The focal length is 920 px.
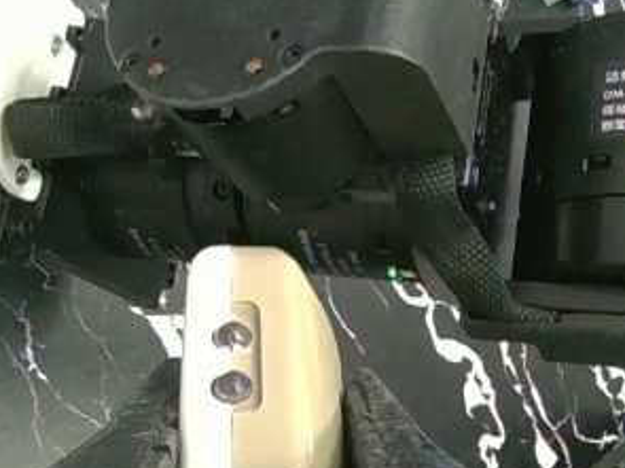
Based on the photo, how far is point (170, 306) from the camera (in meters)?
0.413

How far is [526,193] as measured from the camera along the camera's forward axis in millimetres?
222

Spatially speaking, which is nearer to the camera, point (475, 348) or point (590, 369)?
point (475, 348)

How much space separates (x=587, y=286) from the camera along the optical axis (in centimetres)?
20.9

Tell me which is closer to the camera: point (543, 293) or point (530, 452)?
point (543, 293)

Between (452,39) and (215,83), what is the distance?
0.160ft

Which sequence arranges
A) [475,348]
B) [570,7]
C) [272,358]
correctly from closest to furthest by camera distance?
1. [272,358]
2. [475,348]
3. [570,7]

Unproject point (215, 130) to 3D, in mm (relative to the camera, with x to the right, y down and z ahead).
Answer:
(-19, -20, 183)

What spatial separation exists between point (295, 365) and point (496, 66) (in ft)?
0.450

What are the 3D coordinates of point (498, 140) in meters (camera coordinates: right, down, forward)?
(0.045, -0.023, 0.227)

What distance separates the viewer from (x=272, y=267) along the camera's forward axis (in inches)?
4.87

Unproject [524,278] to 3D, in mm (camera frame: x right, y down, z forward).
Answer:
(50, 11, 217)

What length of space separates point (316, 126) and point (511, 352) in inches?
14.41

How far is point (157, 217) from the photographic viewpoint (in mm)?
263

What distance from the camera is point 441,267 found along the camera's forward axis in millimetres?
215

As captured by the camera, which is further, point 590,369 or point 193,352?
point 590,369

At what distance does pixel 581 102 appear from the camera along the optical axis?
0.217m

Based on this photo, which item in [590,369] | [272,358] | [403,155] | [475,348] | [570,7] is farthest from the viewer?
[570,7]

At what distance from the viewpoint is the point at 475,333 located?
231 mm

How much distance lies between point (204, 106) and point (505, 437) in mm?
382

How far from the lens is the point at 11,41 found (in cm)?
23.7

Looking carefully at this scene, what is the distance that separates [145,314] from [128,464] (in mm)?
314

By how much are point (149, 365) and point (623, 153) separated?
0.253 m
